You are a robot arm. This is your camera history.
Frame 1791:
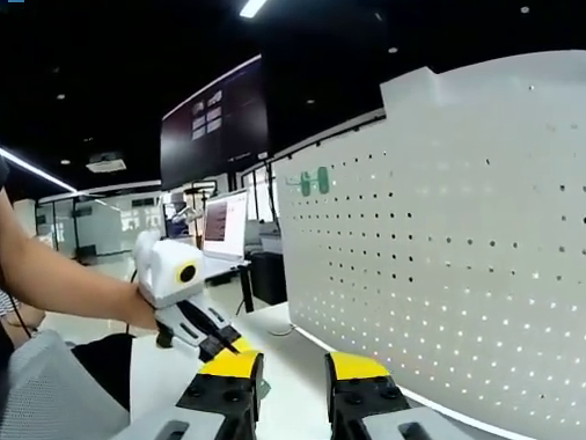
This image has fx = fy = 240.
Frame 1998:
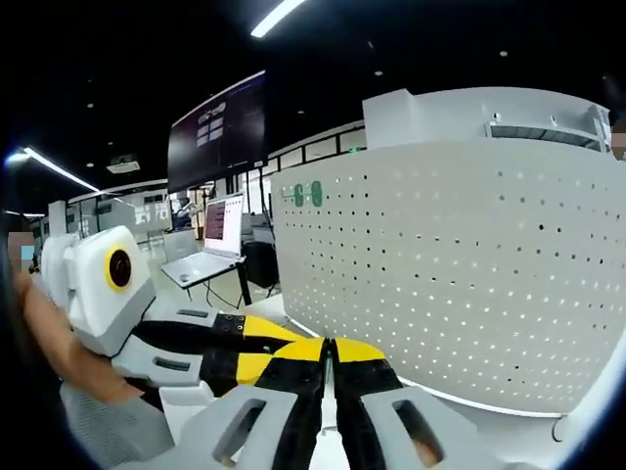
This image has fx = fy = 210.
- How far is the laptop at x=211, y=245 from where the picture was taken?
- roughly 0.81 meters
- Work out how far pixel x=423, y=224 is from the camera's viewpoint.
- roughly 0.23 meters
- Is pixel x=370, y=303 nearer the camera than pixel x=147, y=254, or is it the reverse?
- pixel x=370, y=303
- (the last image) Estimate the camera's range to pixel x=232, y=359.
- roughly 0.09 meters
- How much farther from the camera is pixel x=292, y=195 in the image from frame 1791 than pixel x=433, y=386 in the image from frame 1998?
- 0.24 meters
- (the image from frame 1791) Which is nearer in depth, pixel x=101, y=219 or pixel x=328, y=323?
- pixel x=328, y=323
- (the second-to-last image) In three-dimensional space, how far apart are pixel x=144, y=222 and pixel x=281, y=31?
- roughly 4.86 meters
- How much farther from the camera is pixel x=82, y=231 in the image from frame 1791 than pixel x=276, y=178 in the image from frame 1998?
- 3.69 meters
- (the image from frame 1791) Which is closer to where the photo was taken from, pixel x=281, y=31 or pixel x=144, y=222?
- pixel x=281, y=31
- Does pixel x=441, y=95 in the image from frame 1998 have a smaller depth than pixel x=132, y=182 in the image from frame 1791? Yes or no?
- yes
